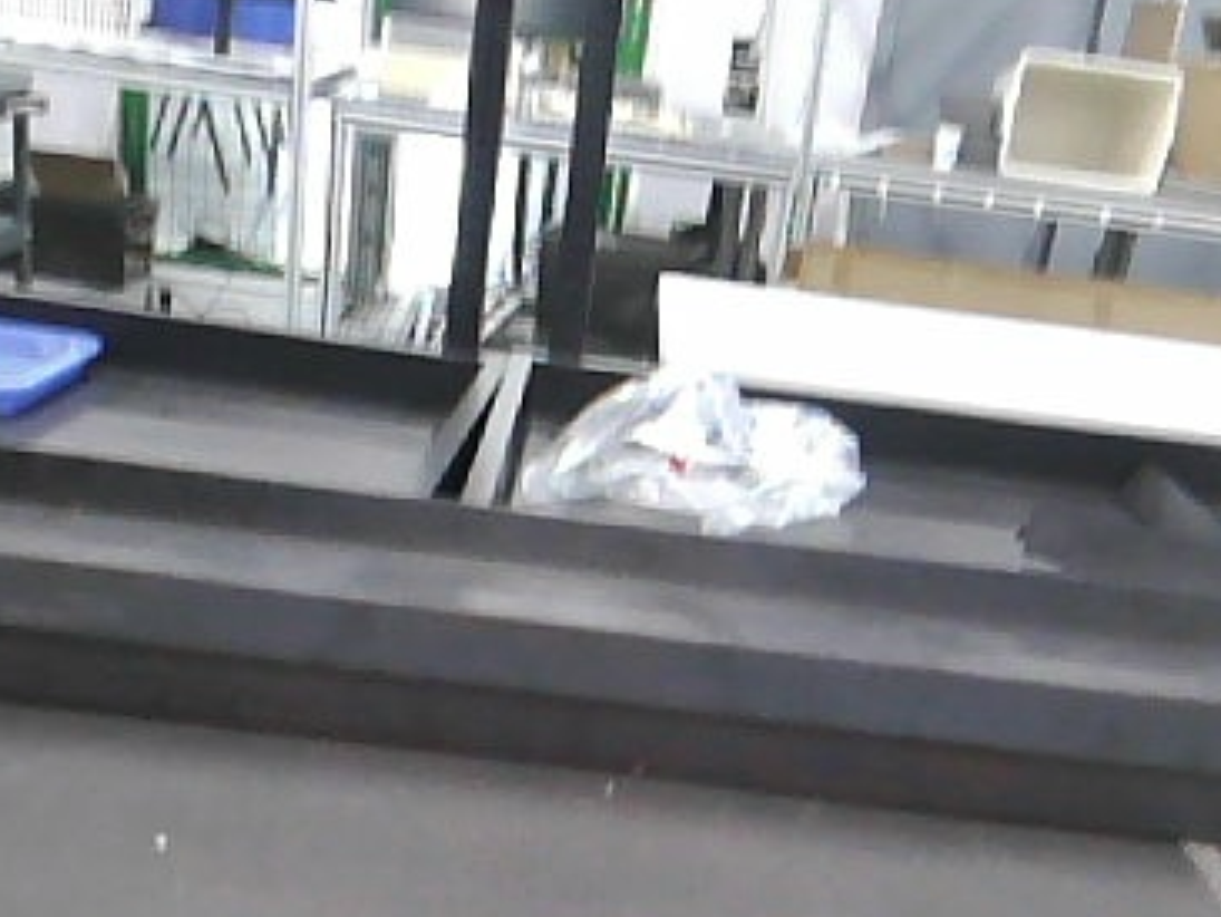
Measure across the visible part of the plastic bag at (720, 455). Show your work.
Physical size ≈ 27.2 cm
Endpoints: (566, 430), (860, 478)
Apparent size = √((860 − 566)² + (478 − 430)²) = 298 px
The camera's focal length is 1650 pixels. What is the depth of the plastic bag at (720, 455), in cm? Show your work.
Distance = focal length × physical size / apparent size = 1650 × 27.2 / 298 = 150.6 cm
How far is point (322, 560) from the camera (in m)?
1.010
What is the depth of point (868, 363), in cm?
198.8
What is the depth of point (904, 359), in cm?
203.1
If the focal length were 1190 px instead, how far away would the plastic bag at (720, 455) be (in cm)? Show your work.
Distance = focal length × physical size / apparent size = 1190 × 27.2 / 298 = 108.6 cm
